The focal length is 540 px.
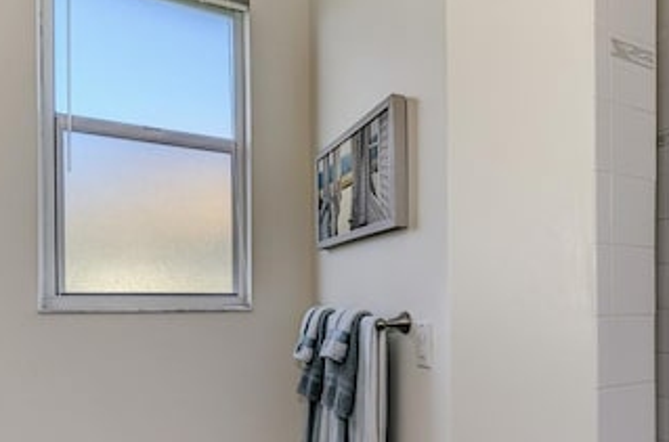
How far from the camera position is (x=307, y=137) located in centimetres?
219

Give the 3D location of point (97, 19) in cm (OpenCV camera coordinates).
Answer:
(-75, -64, 207)

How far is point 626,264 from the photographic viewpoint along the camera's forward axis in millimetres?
901

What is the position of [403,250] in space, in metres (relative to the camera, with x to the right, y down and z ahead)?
(0.19, 0.08, 1.39)

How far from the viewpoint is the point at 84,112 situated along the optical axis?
2.00 m

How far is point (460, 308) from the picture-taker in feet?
3.76

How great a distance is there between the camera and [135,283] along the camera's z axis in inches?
77.8

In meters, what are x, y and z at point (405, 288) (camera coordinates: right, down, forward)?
(0.19, 0.18, 1.37)

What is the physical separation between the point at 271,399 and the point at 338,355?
694 millimetres

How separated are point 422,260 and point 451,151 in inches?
10.5

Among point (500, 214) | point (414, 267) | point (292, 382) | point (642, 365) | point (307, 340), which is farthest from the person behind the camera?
point (292, 382)

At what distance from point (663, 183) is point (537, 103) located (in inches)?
31.2

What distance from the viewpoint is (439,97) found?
50.2 inches

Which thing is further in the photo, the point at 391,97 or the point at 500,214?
the point at 391,97

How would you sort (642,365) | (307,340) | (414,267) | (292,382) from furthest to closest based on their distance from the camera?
(292,382) → (307,340) → (414,267) → (642,365)

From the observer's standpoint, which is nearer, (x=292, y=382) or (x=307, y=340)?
(x=307, y=340)

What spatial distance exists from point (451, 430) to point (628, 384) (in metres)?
0.40

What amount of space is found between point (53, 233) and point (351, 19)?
1161mm

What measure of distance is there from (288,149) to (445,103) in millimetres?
1003

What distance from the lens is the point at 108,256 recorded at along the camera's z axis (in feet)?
6.44

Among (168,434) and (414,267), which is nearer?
(414,267)

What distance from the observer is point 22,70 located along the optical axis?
6.32ft

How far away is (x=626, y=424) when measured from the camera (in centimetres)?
86
